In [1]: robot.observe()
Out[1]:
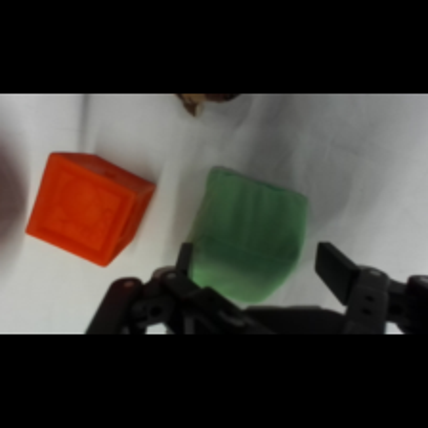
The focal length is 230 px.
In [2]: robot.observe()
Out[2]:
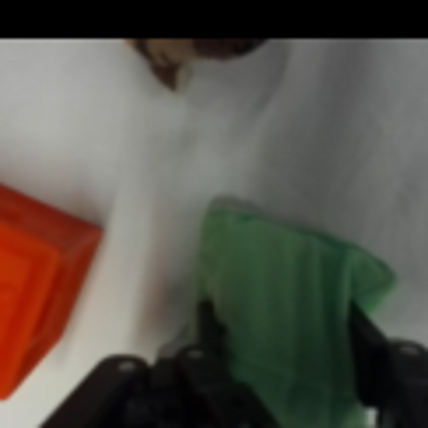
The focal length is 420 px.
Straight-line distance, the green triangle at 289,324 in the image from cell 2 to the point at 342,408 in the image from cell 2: 1.2 in.
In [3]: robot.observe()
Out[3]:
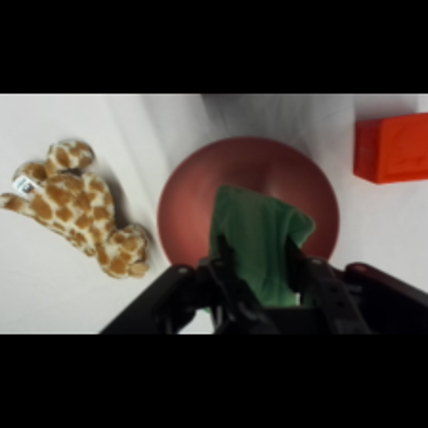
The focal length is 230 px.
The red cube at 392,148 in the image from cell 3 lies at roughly 7.7 in from the camera.
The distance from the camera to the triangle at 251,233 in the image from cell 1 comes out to 5.8 in.
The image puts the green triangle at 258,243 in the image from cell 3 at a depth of 5.5 in.
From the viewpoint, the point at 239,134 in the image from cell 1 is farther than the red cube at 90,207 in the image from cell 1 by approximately 1.4 in.
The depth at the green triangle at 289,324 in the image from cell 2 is 5.4 in.
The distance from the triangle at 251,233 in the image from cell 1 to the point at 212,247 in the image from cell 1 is 1.0 in.
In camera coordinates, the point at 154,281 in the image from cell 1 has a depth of 4.2 in.
